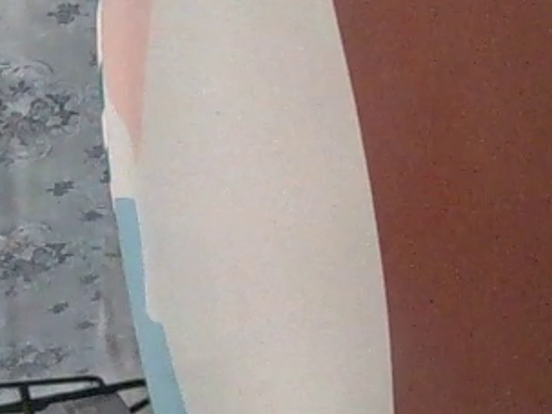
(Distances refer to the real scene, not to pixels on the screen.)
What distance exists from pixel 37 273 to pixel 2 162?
0.099 metres

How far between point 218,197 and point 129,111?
2.82 inches

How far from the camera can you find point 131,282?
0.290 metres

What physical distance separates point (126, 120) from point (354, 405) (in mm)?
152

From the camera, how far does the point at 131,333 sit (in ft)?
1.267

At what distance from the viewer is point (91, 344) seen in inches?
21.26

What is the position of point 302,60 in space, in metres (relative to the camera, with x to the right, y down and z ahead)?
(0.006, -0.034, 0.164)

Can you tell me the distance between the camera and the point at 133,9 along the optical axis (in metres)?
0.245

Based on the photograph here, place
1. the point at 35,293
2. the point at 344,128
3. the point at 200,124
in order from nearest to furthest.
the point at 344,128 → the point at 200,124 → the point at 35,293

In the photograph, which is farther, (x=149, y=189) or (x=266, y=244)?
(x=149, y=189)

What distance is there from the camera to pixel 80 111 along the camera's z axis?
1.255ft

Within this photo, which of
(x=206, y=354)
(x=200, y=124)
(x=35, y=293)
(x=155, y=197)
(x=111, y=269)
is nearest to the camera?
(x=200, y=124)

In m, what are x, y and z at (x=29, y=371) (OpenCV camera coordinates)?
(-0.181, 0.121, 0.535)

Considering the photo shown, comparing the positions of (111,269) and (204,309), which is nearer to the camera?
(204,309)

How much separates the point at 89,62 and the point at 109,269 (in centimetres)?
11.6

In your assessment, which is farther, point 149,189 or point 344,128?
point 149,189

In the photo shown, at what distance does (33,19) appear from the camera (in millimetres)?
333

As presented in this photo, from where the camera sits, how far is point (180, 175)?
9.46 inches

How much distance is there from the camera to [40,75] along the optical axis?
0.357 metres

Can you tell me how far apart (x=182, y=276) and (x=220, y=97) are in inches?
2.92

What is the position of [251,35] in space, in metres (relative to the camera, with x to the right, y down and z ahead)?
(-0.006, -0.044, 0.182)

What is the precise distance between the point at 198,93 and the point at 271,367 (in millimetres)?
84

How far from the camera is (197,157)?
0.741 feet
